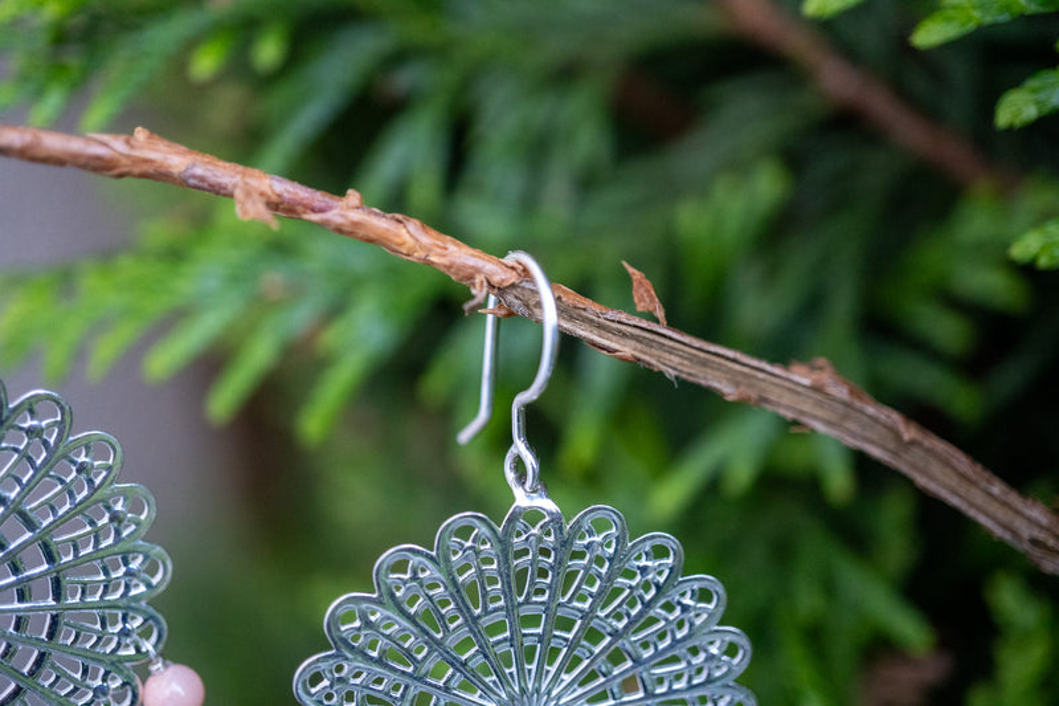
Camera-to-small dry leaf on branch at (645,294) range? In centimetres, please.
10.4 cm.
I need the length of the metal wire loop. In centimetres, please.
1.9 cm.
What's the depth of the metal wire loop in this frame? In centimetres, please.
10.4 cm.
